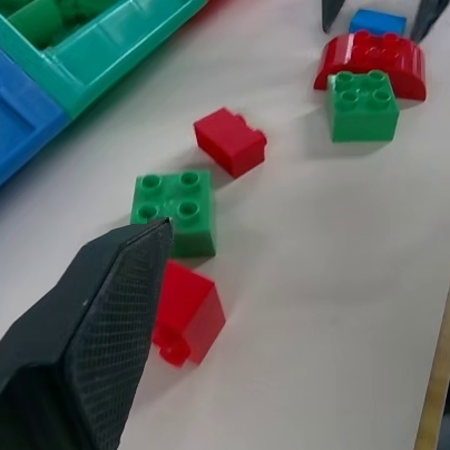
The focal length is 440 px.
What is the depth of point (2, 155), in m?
0.190
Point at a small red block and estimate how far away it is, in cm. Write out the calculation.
Location: (226, 138)
Endpoints: (205, 117), (258, 164)
Apparent size = sqrt((258 - 205)**2 + (164 - 117)**2) = 71 px
Actual size ~ 3.8 cm
Distance = focal length * actual size / apparent size = 440 * 3.8 / 71 = 23.5 cm
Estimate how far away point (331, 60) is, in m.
0.253
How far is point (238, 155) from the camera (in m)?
0.213
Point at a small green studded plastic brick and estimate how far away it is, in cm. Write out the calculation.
Location: (182, 197)
Endpoints: (131, 216), (211, 213)
Apparent size = sqrt((211 - 131)**2 + (216 - 213)**2) = 80 px
Actual size ~ 3.2 cm
Distance = focal length * actual size / apparent size = 440 * 3.2 / 80 = 17.6 cm
